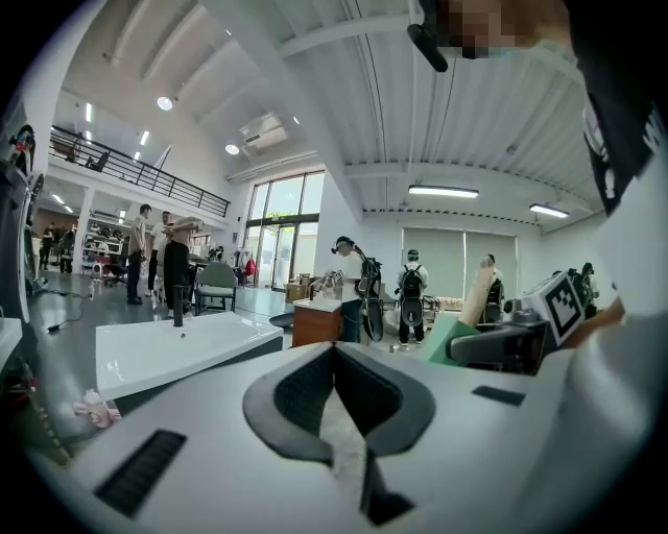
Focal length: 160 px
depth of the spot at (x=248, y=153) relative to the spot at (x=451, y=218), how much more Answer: 1.26 metres
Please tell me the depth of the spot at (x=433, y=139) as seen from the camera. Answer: 1.48 metres
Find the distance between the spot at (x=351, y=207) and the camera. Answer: 3.33 metres
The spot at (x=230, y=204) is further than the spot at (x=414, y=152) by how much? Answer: 4.10 metres
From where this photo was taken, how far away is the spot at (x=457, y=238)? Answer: 3.59 metres
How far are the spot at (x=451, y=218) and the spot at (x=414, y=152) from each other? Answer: 2.60 metres
